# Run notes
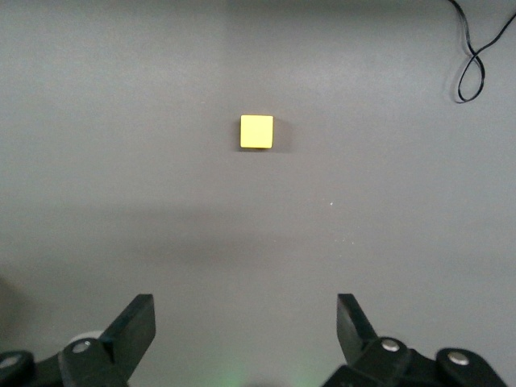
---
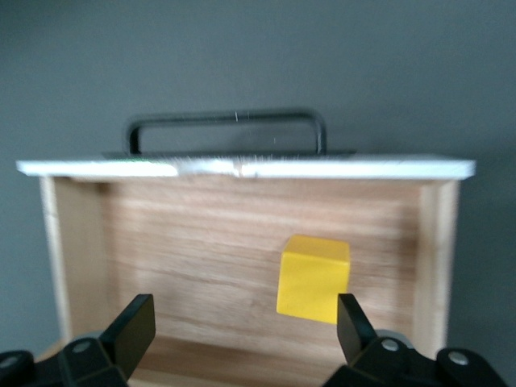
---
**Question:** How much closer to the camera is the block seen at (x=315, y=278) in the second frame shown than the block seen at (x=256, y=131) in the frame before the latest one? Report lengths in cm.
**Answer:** 29.6 cm.

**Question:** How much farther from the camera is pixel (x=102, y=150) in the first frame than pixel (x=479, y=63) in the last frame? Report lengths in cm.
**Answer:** 26.0 cm.

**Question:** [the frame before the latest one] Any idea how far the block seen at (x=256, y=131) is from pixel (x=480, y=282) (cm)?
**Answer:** ~49.8 cm.

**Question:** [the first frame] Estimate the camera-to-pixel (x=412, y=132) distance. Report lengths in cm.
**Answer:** ~52.3 cm.

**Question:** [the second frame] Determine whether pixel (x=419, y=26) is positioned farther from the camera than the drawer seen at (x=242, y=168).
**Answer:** Yep.

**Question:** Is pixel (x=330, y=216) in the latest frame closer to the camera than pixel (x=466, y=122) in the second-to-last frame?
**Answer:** Yep.

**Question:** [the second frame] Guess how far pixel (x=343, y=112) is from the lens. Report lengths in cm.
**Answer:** ~33.6 cm.

